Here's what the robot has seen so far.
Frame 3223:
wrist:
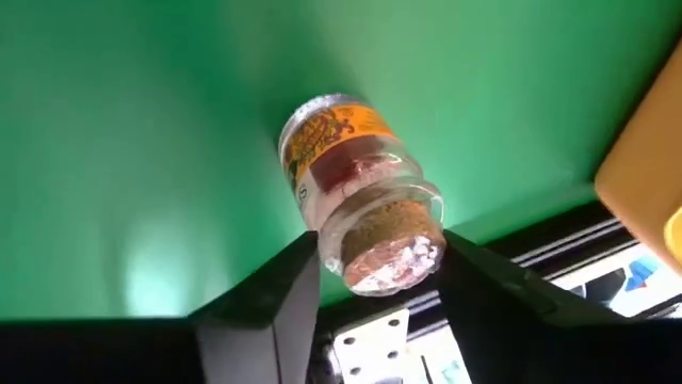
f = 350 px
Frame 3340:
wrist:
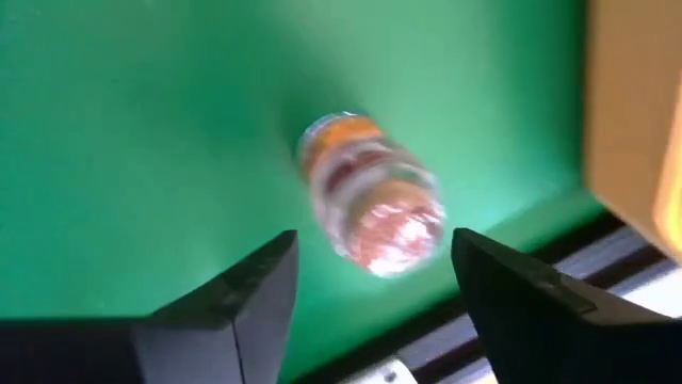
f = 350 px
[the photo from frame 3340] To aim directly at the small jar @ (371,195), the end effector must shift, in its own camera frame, up.
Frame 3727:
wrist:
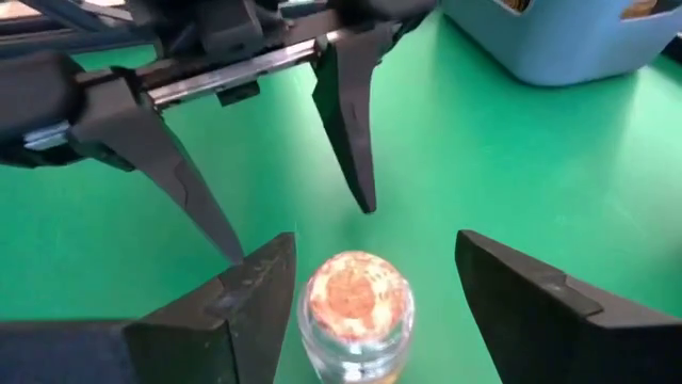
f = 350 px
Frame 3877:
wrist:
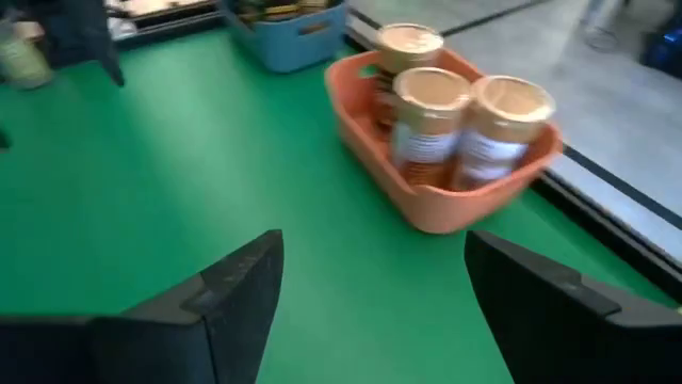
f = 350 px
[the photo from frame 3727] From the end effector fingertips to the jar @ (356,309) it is 0.02 meters.
